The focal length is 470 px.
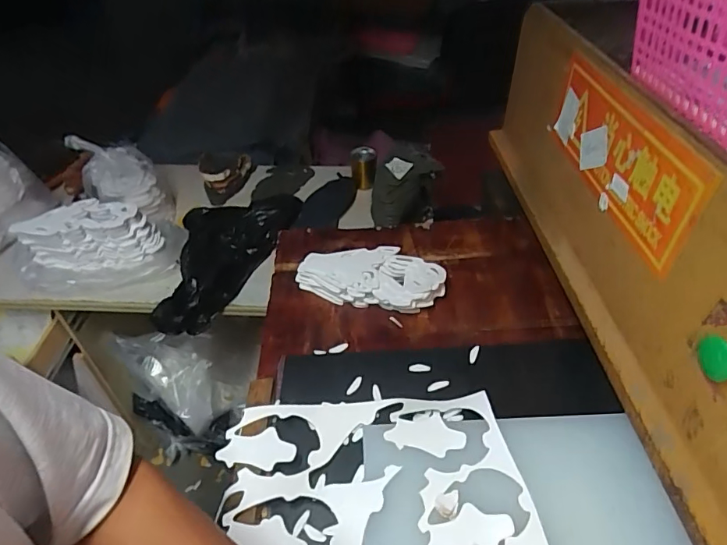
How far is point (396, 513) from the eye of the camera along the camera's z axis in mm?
508

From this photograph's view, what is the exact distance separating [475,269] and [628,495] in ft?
1.36

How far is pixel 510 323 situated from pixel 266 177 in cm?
90.7

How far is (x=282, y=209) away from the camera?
110.9cm

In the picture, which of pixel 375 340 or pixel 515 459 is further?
pixel 375 340

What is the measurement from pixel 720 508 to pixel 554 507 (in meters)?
0.16

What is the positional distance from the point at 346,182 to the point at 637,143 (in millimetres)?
864

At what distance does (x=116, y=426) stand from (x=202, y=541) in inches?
4.15

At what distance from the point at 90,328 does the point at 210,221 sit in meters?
0.47

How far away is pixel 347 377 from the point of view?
2.205 feet

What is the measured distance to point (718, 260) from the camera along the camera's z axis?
0.42m

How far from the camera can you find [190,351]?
51.71 inches

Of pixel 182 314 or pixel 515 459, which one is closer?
pixel 515 459

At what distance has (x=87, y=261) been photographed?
1028 millimetres

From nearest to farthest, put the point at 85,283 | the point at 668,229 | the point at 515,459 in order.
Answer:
the point at 668,229 → the point at 515,459 → the point at 85,283

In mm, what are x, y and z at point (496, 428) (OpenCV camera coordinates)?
(164, 193, 577)

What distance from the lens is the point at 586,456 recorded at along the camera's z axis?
0.54 m

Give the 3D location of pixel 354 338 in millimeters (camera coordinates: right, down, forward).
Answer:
(-14, 104, 738)

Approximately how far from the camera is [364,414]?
62.8 cm

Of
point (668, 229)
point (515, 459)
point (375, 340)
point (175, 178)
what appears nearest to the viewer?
point (668, 229)

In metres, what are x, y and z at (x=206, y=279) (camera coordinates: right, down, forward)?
(-0.345, 0.016, 1.048)

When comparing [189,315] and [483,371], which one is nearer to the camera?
[483,371]

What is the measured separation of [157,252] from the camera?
1057mm
